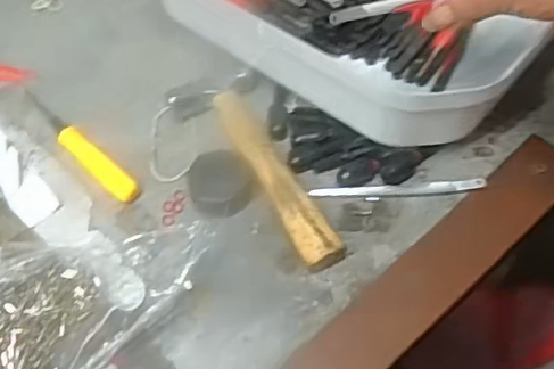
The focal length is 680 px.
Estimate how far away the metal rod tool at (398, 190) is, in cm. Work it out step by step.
Edge pixels: (309, 196), (486, 184)
True size across the view ≈ 10.9 cm
Size in pixels = √((486 - 309)² + (196 - 184)²) = 177 px
Distance = focal length × true size / size in pixels = 680 × 10.9 / 177 = 41.9 cm
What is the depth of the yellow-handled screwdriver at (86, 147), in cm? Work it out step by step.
Edge pixels: (27, 93), (139, 195)
True size across the view ≈ 10.2 cm
Size in pixels = √((139 - 27)² + (195 - 93)²) = 151 px
Distance = focal length × true size / size in pixels = 680 × 10.2 / 151 = 45.9 cm
